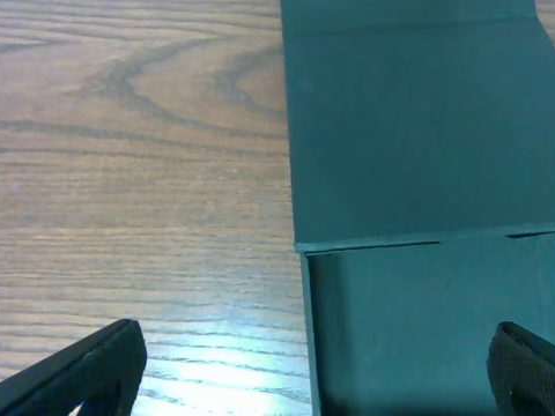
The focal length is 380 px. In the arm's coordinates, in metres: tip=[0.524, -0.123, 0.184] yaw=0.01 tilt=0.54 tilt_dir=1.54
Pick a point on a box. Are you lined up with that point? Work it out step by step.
Box: pixel (473, 209)
Spot straight below the gripper: (305, 285)
Gap right in the image ≈ 0.094 m
Gap up in the image ≈ 0.043 m
Image right, in the arm's axes = (cos(yaw), sin(yaw)) = (cos(0.01), sin(0.01)) = (1.000, 0.010)
Image up, in the arm's axes = (-sin(yaw), cos(yaw)) = (-0.010, 1.000)
Move = gap right × image right + gap up × image up = 0.094 × (1.000, 0.010) + 0.043 × (-0.010, 1.000) = (0.094, 0.044) m
Target = tip + move = (0.524, -0.123) + (0.094, 0.044) = (0.618, -0.079) m
Distance to move = √(0.094² + 0.044²) = 0.104 m
Lined up (within 0.02 m)? 0.104 ≥ 0.02, so no
